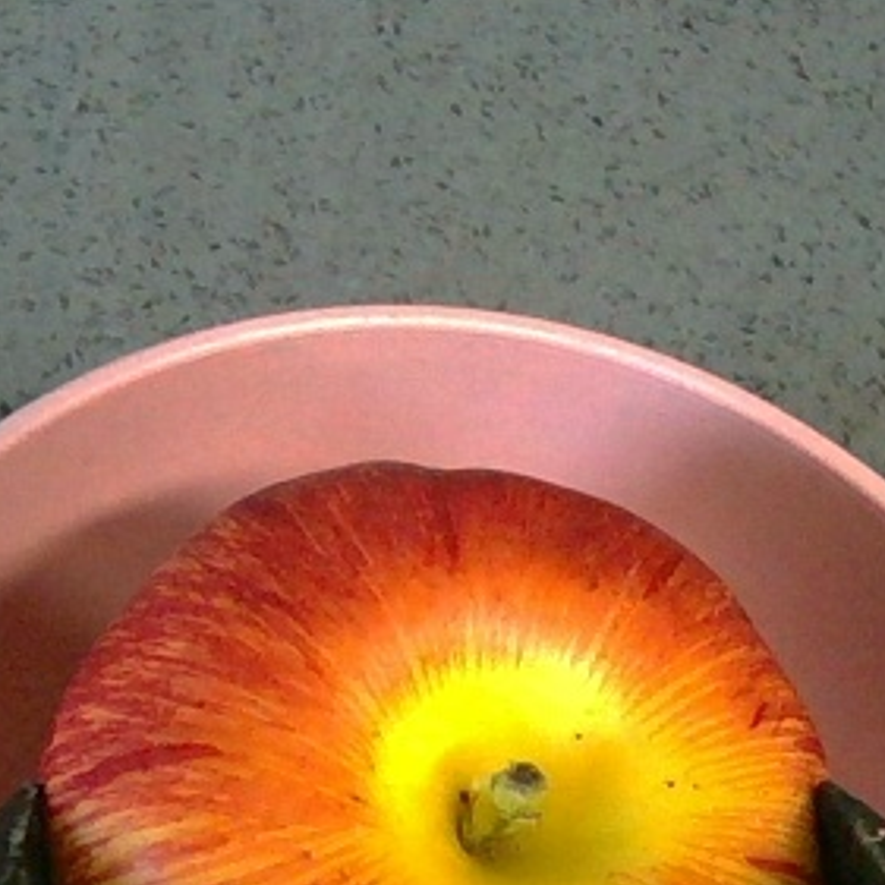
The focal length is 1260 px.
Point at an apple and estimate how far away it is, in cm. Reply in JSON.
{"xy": [429, 773], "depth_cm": 9.0}
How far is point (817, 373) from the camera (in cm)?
21.2
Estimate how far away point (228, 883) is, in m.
0.084
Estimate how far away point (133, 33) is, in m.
0.239
